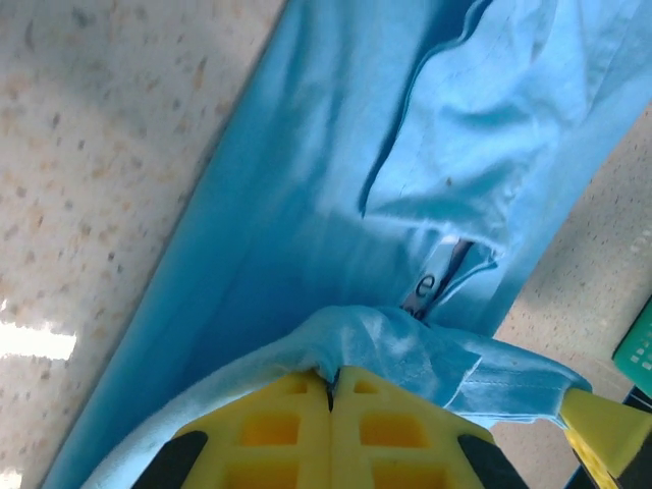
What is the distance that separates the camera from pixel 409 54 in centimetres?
14.6

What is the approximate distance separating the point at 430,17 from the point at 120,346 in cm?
16.1

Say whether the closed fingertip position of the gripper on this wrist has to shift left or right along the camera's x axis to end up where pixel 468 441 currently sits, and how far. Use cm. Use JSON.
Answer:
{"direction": "right", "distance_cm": 2.0}

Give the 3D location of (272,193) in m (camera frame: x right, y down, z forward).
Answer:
(-0.020, -0.019, 0.145)

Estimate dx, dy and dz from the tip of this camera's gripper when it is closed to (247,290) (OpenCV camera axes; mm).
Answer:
(-32, -16, 62)

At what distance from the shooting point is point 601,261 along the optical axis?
33.8cm

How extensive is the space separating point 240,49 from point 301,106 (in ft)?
0.088

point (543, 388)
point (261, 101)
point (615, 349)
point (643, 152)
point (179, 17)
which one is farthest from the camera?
point (615, 349)

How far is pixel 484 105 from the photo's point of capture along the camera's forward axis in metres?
0.174

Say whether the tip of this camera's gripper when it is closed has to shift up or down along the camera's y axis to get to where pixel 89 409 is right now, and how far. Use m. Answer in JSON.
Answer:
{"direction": "down", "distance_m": 0.025}

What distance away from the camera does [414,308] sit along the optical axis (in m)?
0.214

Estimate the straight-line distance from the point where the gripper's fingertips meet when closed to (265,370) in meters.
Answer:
0.018

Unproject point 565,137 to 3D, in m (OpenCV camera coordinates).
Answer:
(0.127, -0.057, 0.208)

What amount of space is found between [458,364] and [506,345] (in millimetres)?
49

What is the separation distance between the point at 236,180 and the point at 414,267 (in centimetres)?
9.9

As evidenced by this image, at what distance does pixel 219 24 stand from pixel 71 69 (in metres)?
0.042

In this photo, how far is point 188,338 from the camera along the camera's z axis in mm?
150

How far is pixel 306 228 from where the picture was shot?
15.9 centimetres

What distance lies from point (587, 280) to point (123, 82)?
14.61 inches

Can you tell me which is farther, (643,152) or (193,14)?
(643,152)

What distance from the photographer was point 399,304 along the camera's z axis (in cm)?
20.1

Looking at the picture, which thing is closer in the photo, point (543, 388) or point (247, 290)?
point (247, 290)

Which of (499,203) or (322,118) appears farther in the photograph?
(499,203)

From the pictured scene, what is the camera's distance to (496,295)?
0.240m

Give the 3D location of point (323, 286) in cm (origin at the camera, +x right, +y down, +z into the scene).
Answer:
(-0.1, 1.9, 17.4)

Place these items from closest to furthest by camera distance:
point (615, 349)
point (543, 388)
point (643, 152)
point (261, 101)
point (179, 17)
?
point (179, 17) → point (261, 101) → point (543, 388) → point (643, 152) → point (615, 349)

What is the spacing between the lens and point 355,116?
14.8 centimetres
